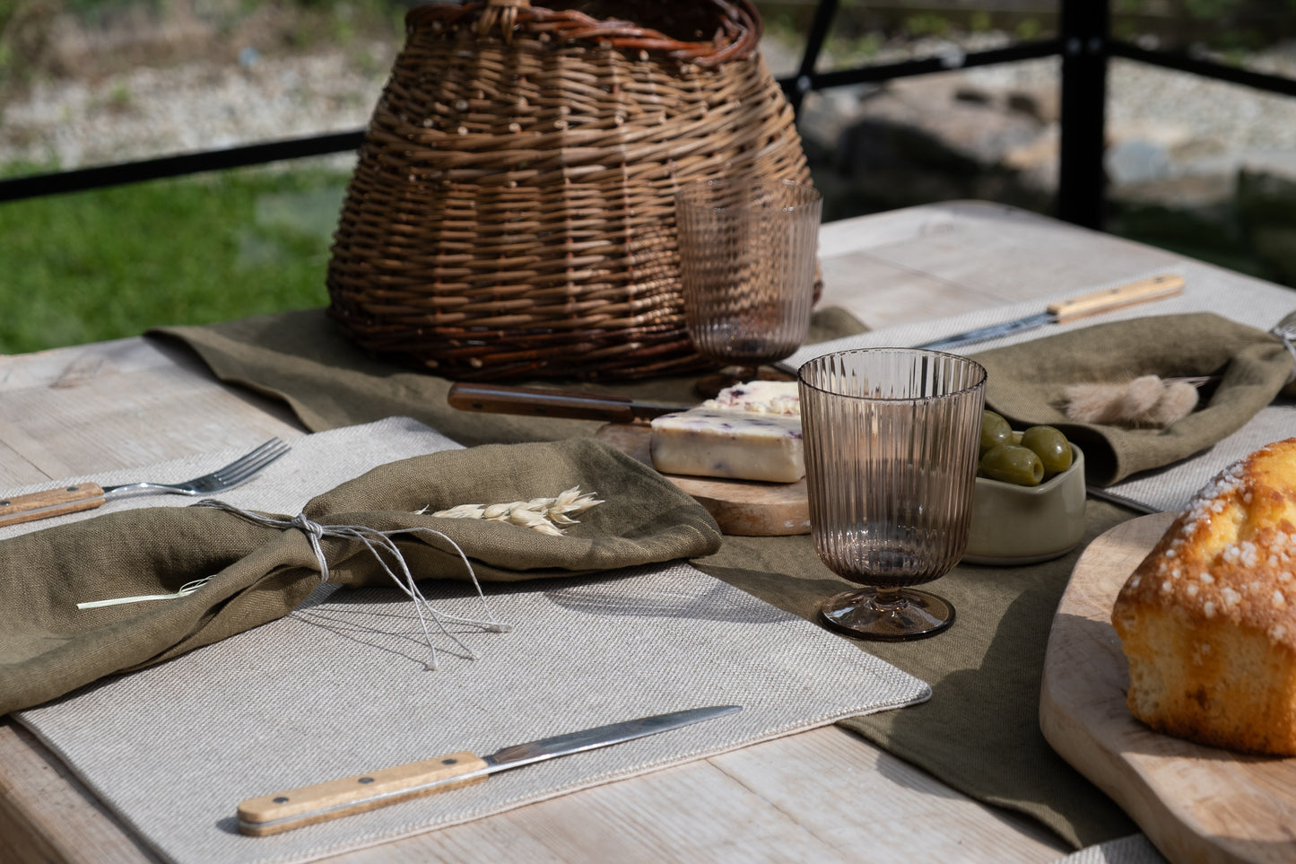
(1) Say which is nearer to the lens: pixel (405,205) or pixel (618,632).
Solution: It looks like pixel (618,632) is nearer.
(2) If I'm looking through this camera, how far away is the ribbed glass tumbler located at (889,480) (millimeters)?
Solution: It's about 916 mm away.
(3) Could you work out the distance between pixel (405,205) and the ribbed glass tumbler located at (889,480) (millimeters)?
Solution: approx 475 mm
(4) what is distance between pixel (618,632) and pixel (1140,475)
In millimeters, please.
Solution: Roughly 334 mm in a straight line.
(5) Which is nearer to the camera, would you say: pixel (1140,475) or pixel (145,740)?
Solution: Going with pixel (145,740).
